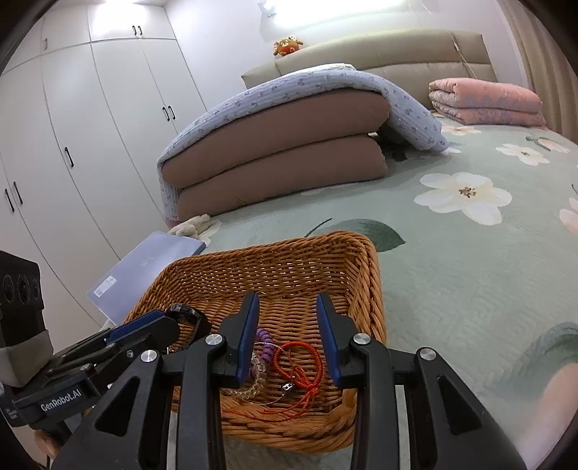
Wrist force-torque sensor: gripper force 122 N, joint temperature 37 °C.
Query: The spot at (188, 312) further away than pixel (124, 107)? True or false?
Result: False
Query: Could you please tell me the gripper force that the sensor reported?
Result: The reported gripper force is 122 N.
Query: If I'm looking through this camera, how far away is pixel (397, 289)?
Result: 0.209 m
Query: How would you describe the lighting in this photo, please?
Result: Bright and indoor.
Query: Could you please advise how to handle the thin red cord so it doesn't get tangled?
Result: Lift it slowly and gently.
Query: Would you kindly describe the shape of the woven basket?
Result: It is roughly rectangular with rounded corners and an open top.
